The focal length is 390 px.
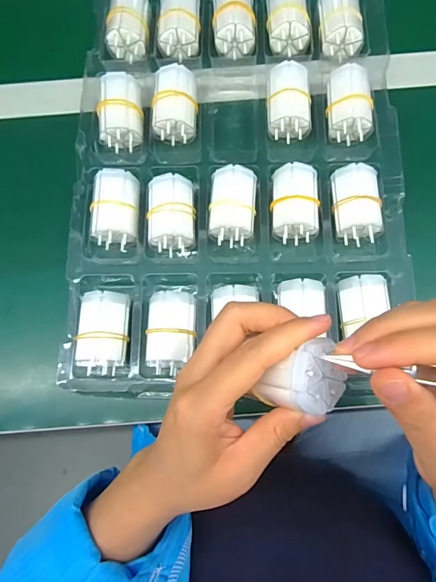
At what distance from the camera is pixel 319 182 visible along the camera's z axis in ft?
1.08

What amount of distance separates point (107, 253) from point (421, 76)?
34.2 centimetres

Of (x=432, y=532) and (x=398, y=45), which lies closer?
(x=432, y=532)

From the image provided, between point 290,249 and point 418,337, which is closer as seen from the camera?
point 418,337

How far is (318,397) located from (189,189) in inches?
8.40

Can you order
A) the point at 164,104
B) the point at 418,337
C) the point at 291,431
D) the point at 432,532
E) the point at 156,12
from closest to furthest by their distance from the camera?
1. the point at 418,337
2. the point at 291,431
3. the point at 432,532
4. the point at 164,104
5. the point at 156,12

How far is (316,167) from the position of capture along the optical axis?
0.33 m

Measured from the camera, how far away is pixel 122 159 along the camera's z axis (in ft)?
1.22

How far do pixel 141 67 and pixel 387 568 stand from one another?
45.2cm

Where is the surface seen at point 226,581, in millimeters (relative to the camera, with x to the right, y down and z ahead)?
(5, 164, 216)

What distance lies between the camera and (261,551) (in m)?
0.23

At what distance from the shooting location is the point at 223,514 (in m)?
0.27

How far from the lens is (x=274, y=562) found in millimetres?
227

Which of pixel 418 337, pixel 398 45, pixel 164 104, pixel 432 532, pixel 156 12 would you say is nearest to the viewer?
pixel 418 337

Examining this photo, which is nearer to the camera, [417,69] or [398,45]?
[417,69]

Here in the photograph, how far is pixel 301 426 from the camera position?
8.01 inches

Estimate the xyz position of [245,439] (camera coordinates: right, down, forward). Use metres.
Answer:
(0.015, 0.079, 0.206)

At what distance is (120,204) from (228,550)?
0.867 ft

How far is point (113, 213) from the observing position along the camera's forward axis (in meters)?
0.33

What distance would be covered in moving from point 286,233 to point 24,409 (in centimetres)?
25.2

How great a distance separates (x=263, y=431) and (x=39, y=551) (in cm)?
16.3

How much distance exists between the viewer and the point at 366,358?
163mm

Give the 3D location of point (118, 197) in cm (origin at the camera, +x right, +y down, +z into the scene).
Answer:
(-8.2, -7.7, 32.9)
